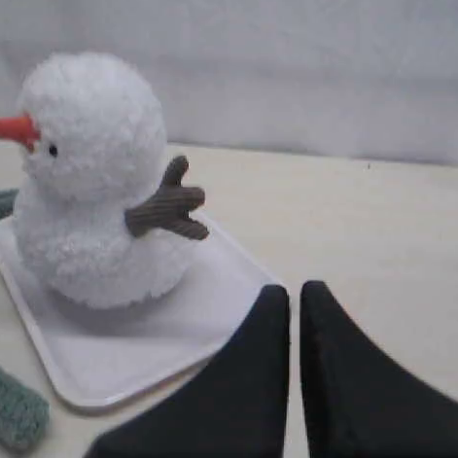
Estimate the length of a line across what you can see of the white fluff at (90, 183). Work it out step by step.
Physical size ≈ 18.1 cm
Opposite edges: (59, 55), (121, 305)
Apparent size = √((121 − 59)² + (305 − 55)²) = 258 px
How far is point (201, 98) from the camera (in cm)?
68.9
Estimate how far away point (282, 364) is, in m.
0.08
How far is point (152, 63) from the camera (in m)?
0.66
